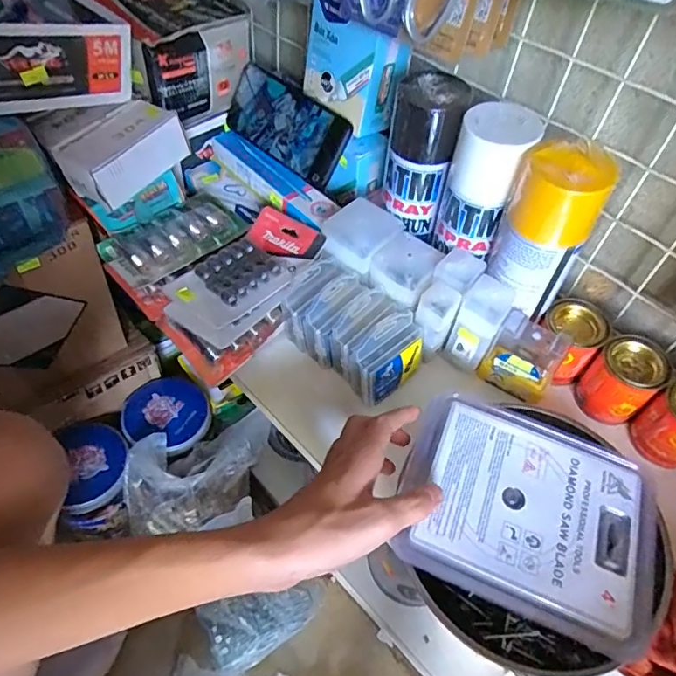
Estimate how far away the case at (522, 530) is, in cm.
38.1
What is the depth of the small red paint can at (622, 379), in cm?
46.5
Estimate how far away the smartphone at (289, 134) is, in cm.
57.1
